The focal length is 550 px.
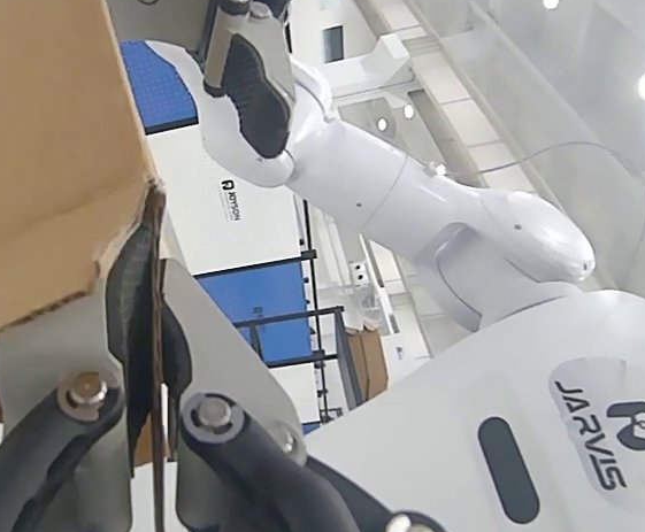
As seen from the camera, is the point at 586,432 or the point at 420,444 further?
the point at 420,444

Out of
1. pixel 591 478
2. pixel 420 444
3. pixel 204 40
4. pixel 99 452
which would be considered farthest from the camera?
pixel 420 444

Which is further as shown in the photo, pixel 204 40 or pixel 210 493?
pixel 204 40

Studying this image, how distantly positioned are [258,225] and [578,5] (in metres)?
3.00

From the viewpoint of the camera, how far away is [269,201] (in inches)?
152.13

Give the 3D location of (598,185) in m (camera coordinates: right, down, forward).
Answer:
(2.125, -0.636, 5.039)

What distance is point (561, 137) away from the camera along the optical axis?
523.8 centimetres

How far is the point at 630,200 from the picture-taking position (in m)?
4.80

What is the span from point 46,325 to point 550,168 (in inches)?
225.84

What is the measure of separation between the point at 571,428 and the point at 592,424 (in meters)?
0.01

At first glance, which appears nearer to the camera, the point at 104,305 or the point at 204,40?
the point at 104,305

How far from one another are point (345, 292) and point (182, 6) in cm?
451.7

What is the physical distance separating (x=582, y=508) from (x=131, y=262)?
13.52 inches

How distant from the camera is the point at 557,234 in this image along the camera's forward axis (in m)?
0.56

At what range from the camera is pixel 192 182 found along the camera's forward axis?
3.70 meters

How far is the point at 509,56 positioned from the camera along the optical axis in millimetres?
5481

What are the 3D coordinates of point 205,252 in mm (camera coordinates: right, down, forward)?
(-832, -101, 3975)

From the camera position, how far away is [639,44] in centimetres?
439.2

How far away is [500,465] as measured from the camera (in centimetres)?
40.2

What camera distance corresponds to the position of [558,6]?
4.92 meters

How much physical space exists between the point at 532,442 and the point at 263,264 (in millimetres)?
3640

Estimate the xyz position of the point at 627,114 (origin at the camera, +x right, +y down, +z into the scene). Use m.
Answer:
(2.171, -1.106, 4.670)

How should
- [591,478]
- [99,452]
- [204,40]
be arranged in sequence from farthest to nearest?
[591,478], [204,40], [99,452]
